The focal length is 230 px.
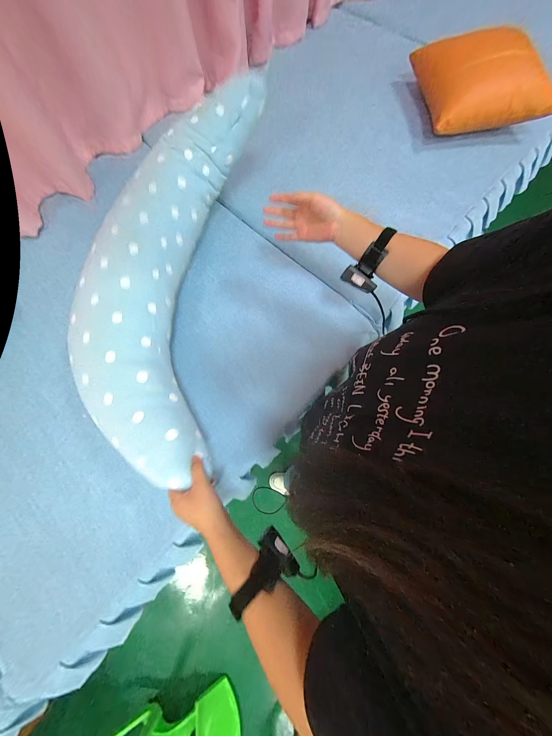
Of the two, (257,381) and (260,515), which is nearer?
(257,381)

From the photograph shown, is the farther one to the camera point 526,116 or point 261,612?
point 526,116

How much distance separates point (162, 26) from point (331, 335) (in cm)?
101.1

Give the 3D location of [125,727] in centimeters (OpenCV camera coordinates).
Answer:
(-70.1, 167.1, 109.0)

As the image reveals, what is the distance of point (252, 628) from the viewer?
0.287m

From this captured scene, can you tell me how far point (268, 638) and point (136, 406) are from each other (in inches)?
14.95

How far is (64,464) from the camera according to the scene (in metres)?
0.539

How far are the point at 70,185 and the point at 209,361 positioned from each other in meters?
0.726

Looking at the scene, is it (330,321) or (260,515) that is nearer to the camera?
(330,321)

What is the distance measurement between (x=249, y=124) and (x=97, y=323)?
583 millimetres

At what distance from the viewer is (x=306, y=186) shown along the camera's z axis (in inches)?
30.83

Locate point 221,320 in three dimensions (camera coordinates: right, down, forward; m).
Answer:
(-0.146, -0.128, 0.627)

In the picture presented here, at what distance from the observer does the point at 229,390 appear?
0.582 m

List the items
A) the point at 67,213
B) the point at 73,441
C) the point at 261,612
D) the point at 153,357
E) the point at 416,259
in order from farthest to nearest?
the point at 67,213 → the point at 73,441 → the point at 153,357 → the point at 416,259 → the point at 261,612

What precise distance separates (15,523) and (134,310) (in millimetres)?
531

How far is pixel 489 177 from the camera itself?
73.3 centimetres

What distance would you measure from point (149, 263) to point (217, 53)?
827mm

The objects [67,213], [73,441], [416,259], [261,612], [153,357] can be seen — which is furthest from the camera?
[67,213]

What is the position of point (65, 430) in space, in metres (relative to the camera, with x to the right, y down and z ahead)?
(-0.499, 0.149, 0.557)

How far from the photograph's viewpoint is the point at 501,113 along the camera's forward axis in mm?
745

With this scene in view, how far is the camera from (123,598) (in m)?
0.471

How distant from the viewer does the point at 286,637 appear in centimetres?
28.0

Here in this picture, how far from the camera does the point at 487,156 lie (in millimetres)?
764
